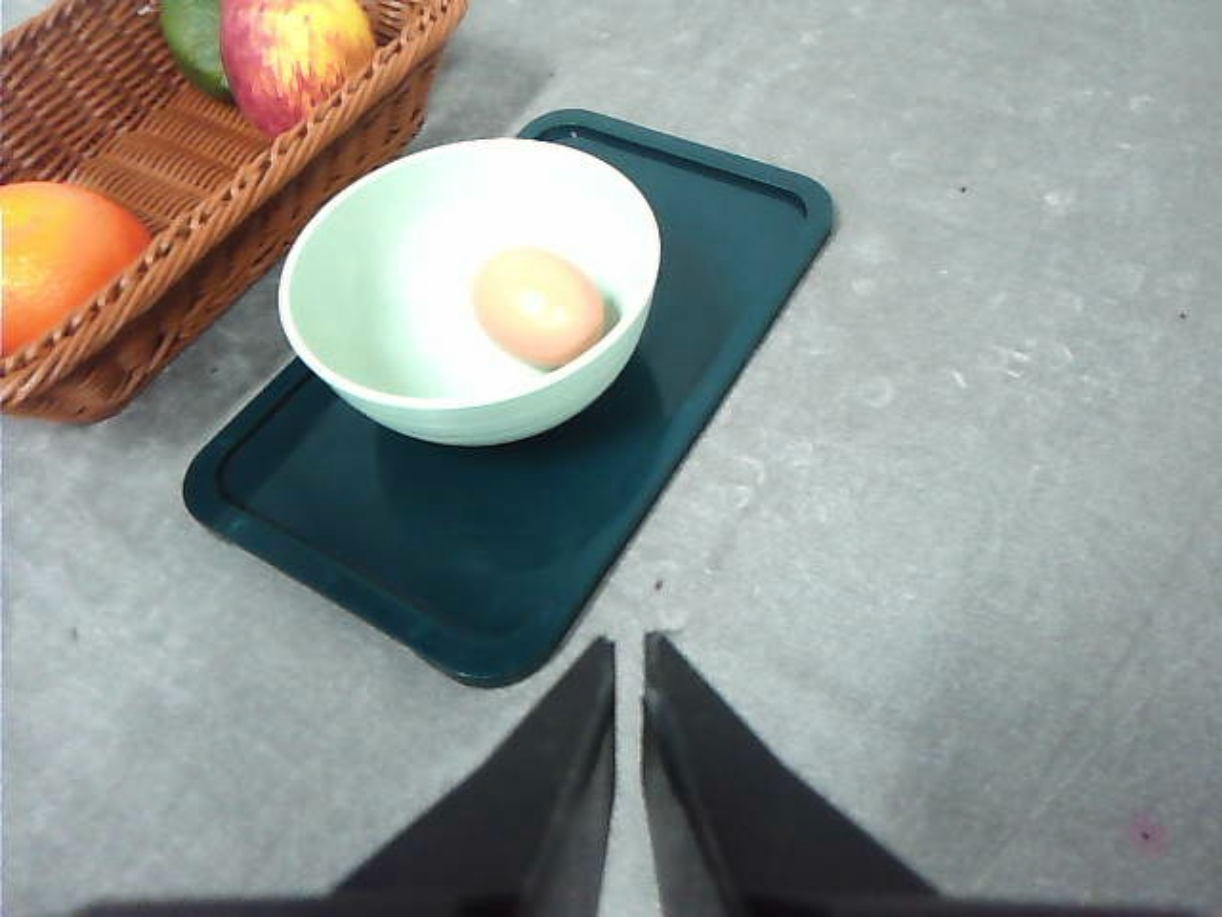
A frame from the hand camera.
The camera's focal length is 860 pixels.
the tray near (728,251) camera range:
380 mm
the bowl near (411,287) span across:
130 mm
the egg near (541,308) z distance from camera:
314 mm
